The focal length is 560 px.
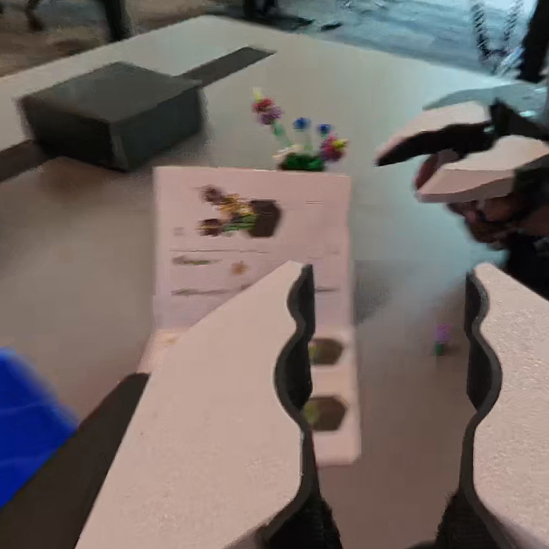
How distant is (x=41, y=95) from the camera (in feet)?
1.82

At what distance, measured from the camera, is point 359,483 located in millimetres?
274

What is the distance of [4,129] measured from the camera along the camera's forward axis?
2.025ft

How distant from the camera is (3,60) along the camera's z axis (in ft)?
9.52

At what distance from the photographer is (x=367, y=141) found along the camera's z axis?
593 millimetres

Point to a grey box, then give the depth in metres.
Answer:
[114,110], 0.531 metres

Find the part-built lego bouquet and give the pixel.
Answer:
(299, 136)

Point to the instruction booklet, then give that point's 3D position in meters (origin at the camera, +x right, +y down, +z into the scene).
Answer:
[251,222], at (-0.008, -0.030, 0.369)

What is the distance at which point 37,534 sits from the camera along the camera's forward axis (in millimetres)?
73

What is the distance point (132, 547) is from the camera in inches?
2.72

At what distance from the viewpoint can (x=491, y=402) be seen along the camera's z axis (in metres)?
0.08
